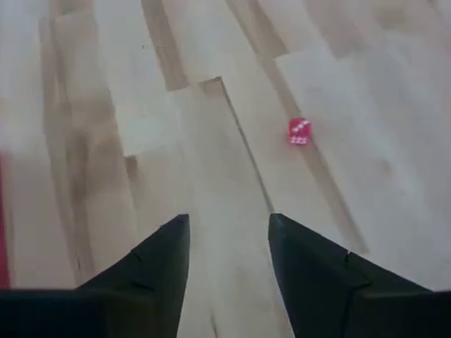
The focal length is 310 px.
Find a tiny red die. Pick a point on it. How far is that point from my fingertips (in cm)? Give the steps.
Where the fingertips would meet: pixel (231, 225), depth ≈ 11.0 cm
Tiny red die: pixel (298, 131), depth ≈ 19.8 cm
Ahead = object depth − fingertip depth = 19.8 − 11.0 = 8.8 cm
Right of the fingertips ≈ 5.1 cm
Down from the fingertips ≈ -4.5 cm
Distance = √(ahead² + right² + down²) = √(8.8² + 5.1² + (-4.5)²) = 11.1 cm
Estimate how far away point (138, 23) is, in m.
0.27
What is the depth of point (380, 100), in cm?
21.1
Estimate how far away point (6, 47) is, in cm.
28.2
